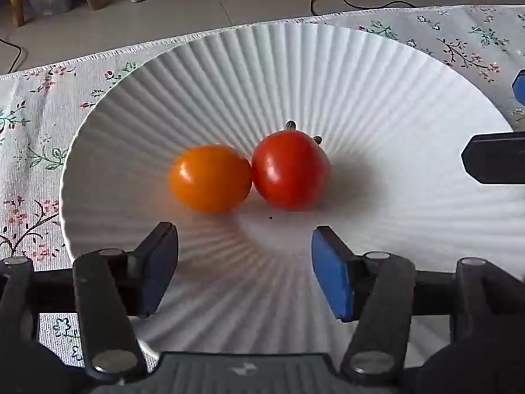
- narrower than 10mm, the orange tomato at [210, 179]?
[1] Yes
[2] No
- 2
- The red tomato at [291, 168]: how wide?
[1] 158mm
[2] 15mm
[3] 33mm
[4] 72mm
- 3
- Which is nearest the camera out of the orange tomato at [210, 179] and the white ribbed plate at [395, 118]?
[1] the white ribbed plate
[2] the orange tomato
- 2
